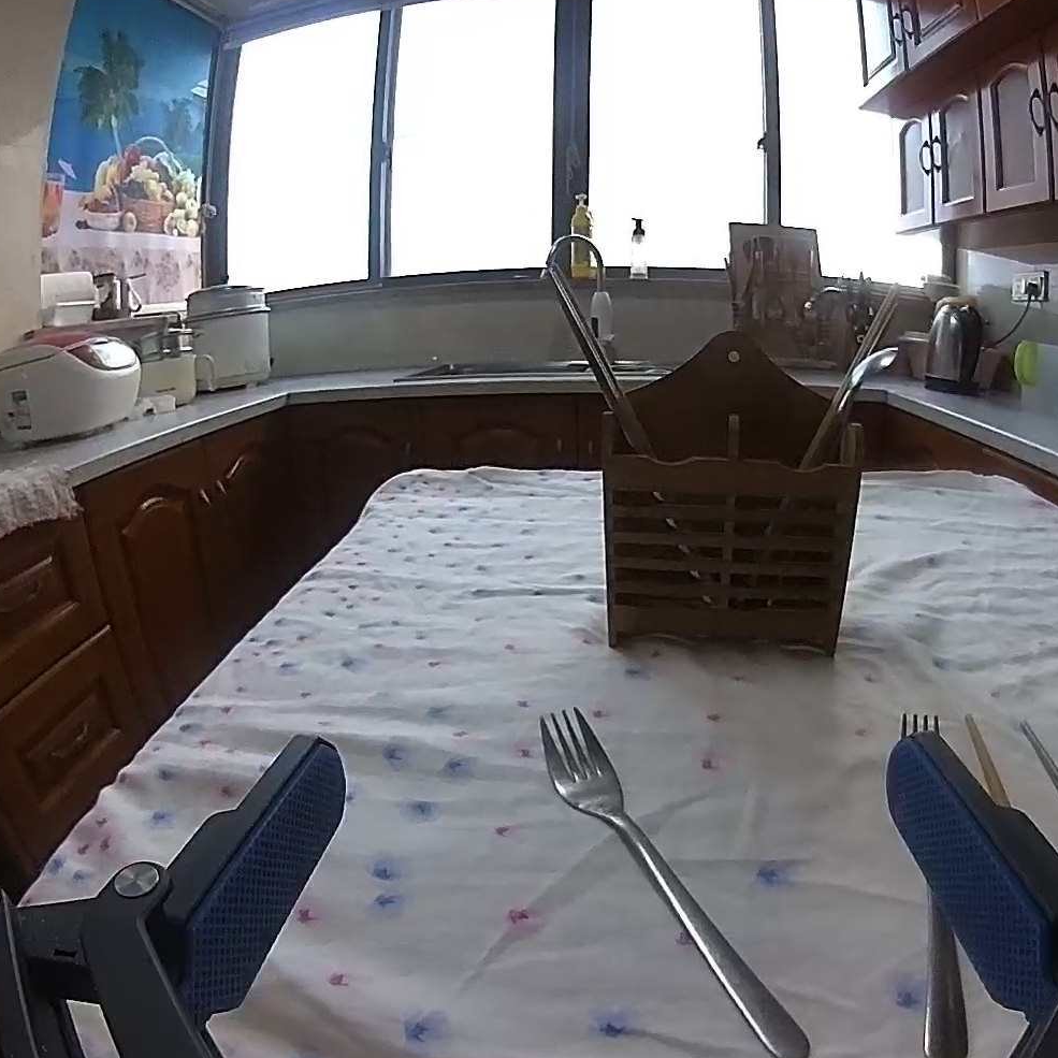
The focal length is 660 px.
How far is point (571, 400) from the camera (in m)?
1.417
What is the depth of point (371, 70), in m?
1.726
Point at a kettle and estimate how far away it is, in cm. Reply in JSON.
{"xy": [955, 338], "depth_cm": 138.9}
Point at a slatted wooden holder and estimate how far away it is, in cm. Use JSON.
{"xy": [727, 542], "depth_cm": 36.7}
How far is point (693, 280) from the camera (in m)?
1.864
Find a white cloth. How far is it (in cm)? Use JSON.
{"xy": [477, 1013], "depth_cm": 16.1}
